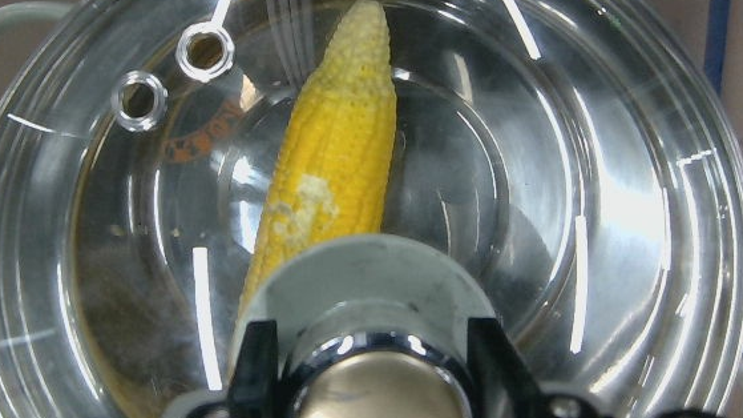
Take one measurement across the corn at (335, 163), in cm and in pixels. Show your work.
Real size ≈ 4.3 cm
Edge pixels: (281, 148), (387, 178)
Apparent size = √((387 − 281)² + (178 − 148)²) = 110 px
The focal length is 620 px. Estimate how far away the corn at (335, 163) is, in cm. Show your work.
Distance from the camera = focal length × real size ÷ apparent size = 620 × 4.3 ÷ 110 = 24.2 cm
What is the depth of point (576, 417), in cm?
10.7
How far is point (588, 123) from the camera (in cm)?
22.8
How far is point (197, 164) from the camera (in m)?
0.266
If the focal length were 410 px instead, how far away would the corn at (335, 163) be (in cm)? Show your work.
Distance from the camera = focal length × real size ÷ apparent size = 410 × 4.3 ÷ 110 = 16.0 cm
